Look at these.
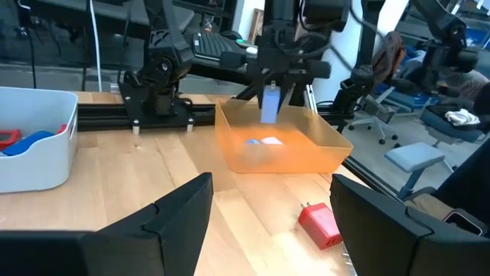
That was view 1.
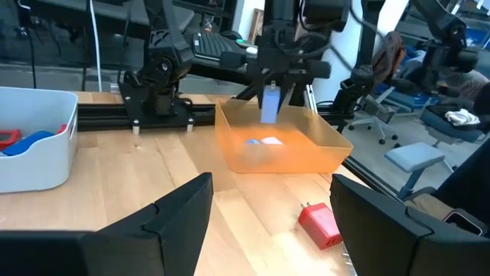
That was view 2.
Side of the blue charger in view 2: left.
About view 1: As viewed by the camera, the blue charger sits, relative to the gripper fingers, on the left.
